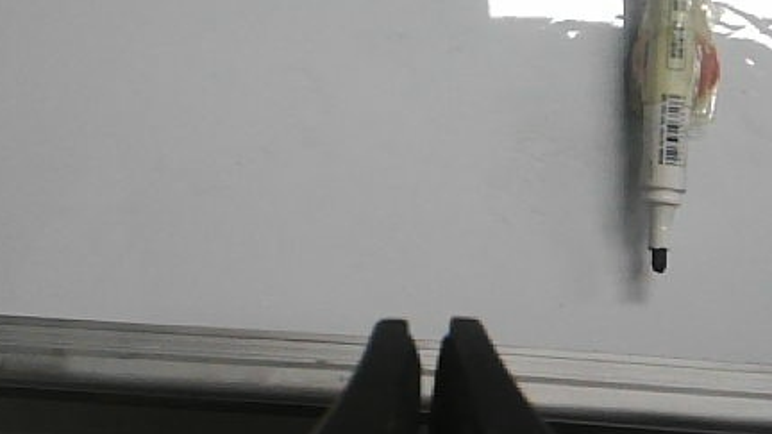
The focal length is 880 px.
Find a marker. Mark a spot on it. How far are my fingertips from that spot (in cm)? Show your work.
Where the fingertips would meet: pixel (429, 382), depth ~ 11.6 cm
Marker: pixel (674, 24), depth ~ 29.5 cm
Forward = object depth - fingertip depth = 29.5 - 11.6 = 17.9 cm
Right of the fingertips ~ 8.1 cm
Down from the fingertips ~ -6.9 cm
Total distance = sqrt(forward**2 + right**2 + down**2) = sqrt(17.9**2 + 8.1**2 + (-6.9)**2) = 20.8 cm
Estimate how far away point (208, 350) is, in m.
0.28
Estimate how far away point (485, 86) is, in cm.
31.3
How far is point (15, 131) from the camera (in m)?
0.30
